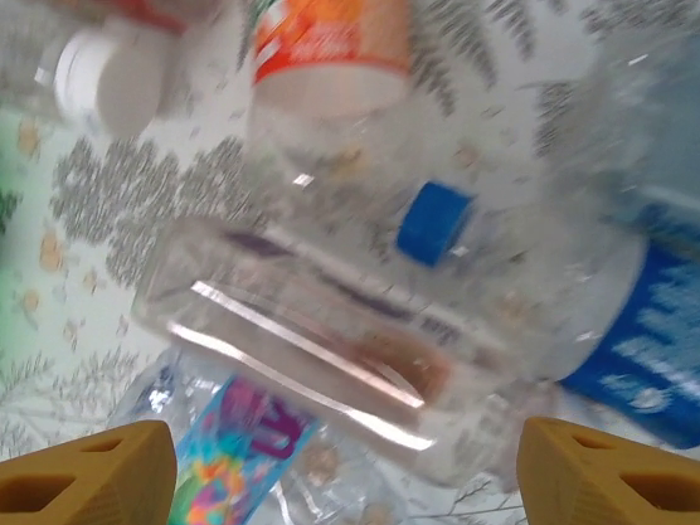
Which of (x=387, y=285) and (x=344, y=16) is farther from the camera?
(x=387, y=285)

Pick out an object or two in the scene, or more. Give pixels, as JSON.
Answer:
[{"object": "clear bottle", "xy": [317, 340]}]

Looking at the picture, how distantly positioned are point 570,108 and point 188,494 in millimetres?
205

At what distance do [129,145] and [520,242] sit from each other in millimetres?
183

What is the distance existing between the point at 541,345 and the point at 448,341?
0.03 m

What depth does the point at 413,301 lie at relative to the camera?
21.0cm

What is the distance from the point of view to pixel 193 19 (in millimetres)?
206

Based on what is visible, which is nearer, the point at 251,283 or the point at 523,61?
the point at 251,283

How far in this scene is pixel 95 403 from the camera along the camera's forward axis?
0.24m

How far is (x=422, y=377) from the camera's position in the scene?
0.15m

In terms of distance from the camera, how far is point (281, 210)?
22.0 centimetres

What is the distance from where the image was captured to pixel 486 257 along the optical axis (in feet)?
0.54

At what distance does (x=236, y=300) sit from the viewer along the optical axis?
0.499 feet

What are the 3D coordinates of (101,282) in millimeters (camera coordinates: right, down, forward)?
(-121, 10, 238)

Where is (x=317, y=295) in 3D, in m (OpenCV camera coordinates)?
(-0.010, 0.011, 0.160)

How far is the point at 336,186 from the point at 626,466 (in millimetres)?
162

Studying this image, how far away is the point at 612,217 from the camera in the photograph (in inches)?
6.15

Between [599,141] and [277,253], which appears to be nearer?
[599,141]
